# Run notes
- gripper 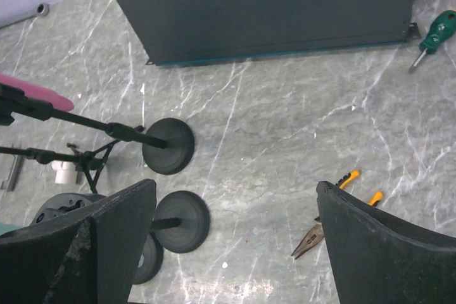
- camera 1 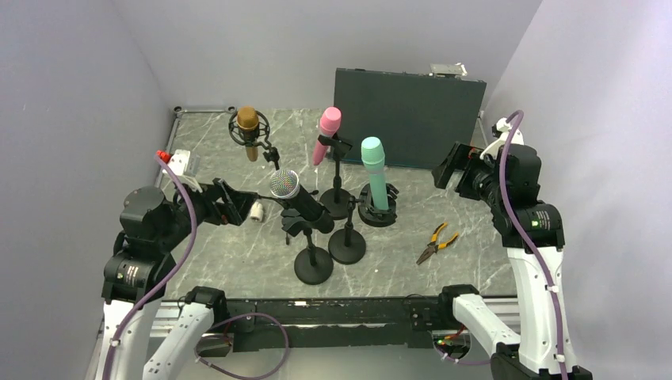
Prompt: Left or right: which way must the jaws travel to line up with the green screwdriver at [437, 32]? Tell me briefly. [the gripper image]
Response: I'd say right.

